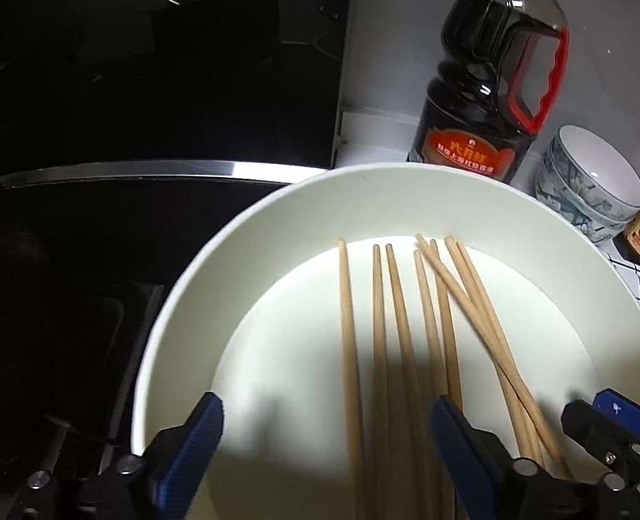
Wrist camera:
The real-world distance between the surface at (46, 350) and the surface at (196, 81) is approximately 23 cm.
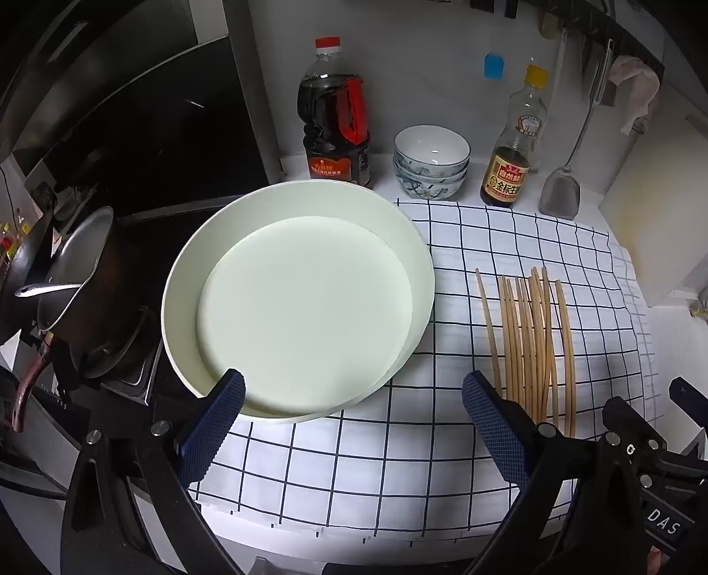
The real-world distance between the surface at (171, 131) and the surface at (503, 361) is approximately 59 cm.
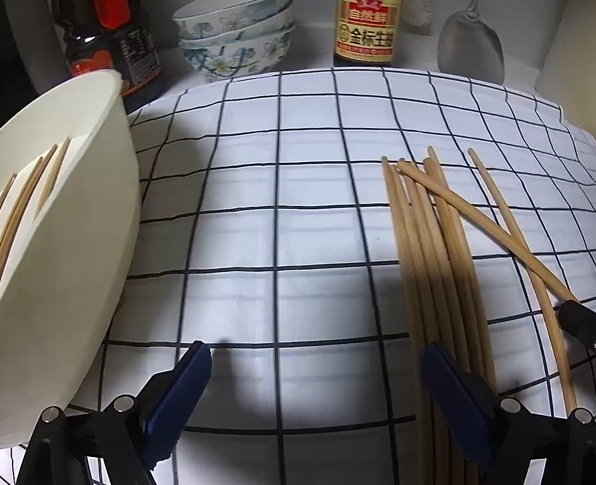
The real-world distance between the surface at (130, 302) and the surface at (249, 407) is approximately 9 cm.
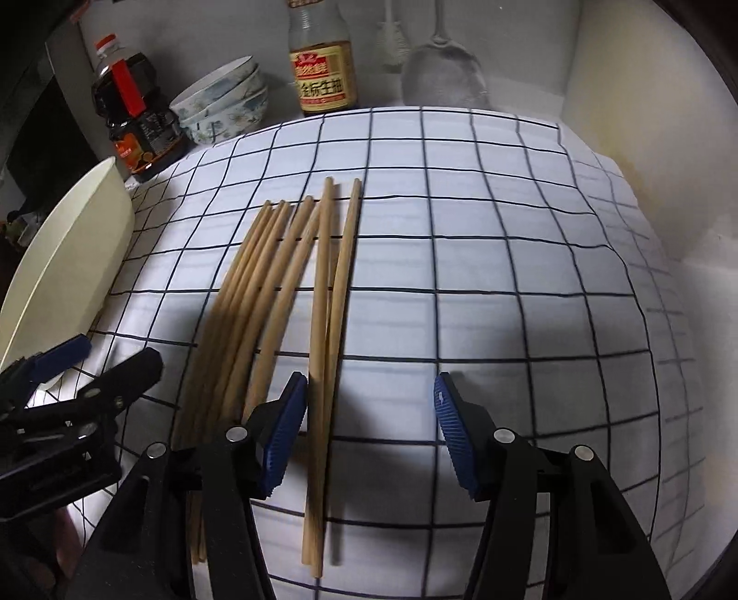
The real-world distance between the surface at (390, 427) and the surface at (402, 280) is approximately 8 cm.
